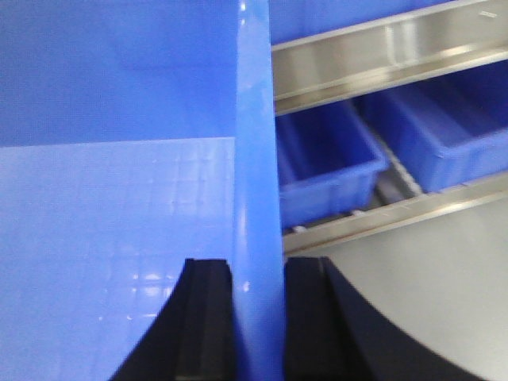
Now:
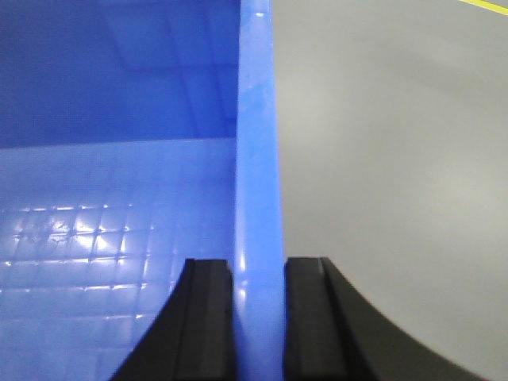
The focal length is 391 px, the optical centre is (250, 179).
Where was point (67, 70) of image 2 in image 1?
[60, 66]
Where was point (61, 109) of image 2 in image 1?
[55, 107]
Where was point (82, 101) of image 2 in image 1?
[76, 98]
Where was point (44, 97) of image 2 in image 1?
[37, 94]
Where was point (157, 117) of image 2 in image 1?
[153, 114]
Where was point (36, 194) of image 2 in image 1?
[31, 192]
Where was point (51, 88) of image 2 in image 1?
[45, 85]
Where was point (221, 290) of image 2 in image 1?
on the gripper
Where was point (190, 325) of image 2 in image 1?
on the gripper
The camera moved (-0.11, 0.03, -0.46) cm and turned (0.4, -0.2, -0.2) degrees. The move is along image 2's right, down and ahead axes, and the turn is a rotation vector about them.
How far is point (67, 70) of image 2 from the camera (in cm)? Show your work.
In image 1: (60, 66)
Lens distortion: small
Corrected for the turn = (60, 66) rotated by (-0.4, 0.2, 0.2) degrees = (62, 68)
Disparity in x = 62 - 67 = -5 px, too small to triangulate
Depth ≈ 29.0 cm
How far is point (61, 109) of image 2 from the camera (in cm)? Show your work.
In image 1: (55, 107)
Lens distortion: small
Corrected for the turn = (55, 107) rotated by (-0.4, 0.2, 0.2) degrees = (57, 109)
Disparity in x = 57 - 61 = -4 px, too small to triangulate
Depth ≈ 31.6 cm
